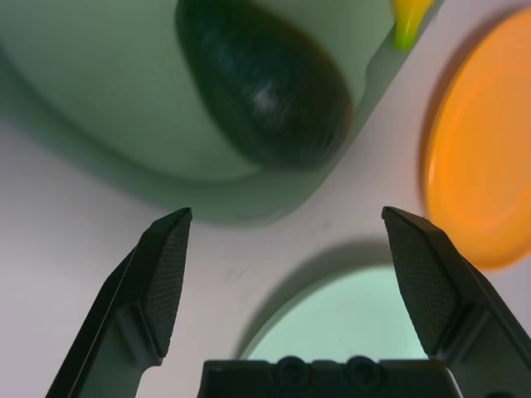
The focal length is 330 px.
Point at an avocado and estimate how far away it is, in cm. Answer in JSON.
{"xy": [265, 84], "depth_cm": 15.6}
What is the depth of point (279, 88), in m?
0.16
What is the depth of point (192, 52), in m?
0.16
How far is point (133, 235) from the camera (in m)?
0.17
